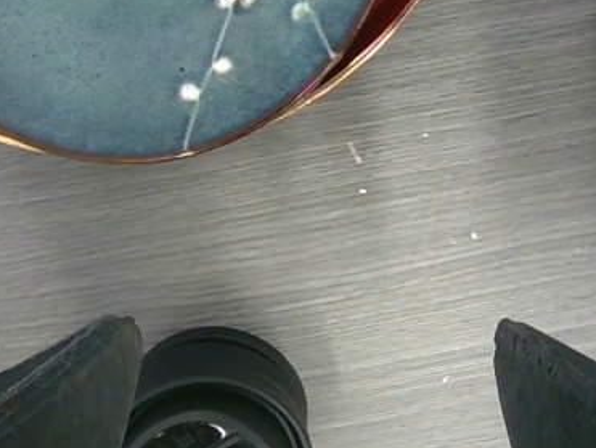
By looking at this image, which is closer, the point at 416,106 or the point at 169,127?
the point at 169,127

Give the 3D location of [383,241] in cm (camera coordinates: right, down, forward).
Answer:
(3.9, 0.8, 28.9)

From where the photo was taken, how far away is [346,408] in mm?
307

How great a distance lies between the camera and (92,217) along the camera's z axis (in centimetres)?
29.1

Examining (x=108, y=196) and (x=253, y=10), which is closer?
(x=253, y=10)

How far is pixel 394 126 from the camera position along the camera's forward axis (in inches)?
10.97

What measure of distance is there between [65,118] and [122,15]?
4.7 centimetres

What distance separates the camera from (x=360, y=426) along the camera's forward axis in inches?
12.17

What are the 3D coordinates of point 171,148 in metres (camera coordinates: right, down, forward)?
(-0.049, -0.029, 0.250)

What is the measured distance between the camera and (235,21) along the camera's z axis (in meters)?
0.254

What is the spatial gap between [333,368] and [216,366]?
6.8cm

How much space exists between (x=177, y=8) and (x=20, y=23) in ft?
0.203

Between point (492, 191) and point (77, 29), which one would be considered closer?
point (77, 29)

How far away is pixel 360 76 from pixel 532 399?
0.184 m

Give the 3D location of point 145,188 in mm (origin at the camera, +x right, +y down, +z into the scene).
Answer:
(-68, -16, 288)

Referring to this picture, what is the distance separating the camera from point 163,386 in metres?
0.245

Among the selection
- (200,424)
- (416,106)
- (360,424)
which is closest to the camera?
(200,424)

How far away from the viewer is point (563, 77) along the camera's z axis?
272 millimetres

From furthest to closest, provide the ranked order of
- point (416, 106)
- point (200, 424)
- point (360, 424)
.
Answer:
point (360, 424) > point (416, 106) > point (200, 424)

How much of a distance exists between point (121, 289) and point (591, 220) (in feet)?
0.724

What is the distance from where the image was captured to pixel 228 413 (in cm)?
23.8

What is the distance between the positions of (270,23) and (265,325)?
0.136 m

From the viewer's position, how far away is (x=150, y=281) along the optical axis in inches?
11.68
